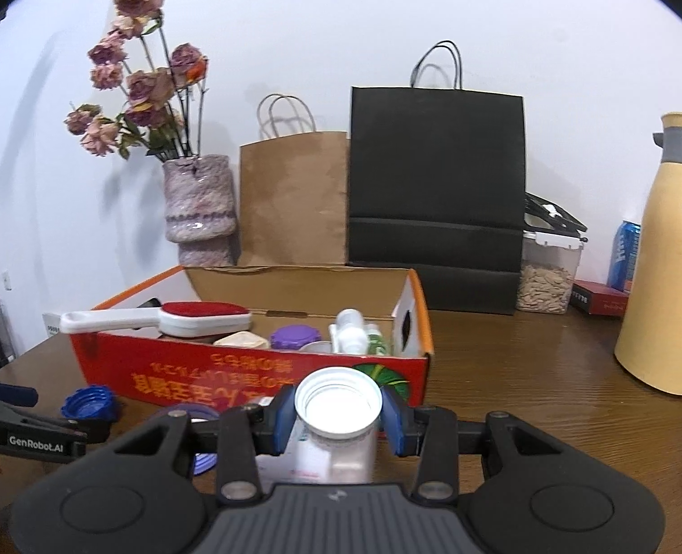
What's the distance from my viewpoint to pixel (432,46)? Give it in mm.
I'd say 472 mm.
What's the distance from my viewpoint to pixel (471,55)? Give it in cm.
Depth: 46.2 cm.
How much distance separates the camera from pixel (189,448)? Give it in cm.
Close to 7.3 cm.
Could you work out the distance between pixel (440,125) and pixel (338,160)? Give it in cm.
About 16.9 cm.
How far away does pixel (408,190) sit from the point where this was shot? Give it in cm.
Approximately 44.9 cm.
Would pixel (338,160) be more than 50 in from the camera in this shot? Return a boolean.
false
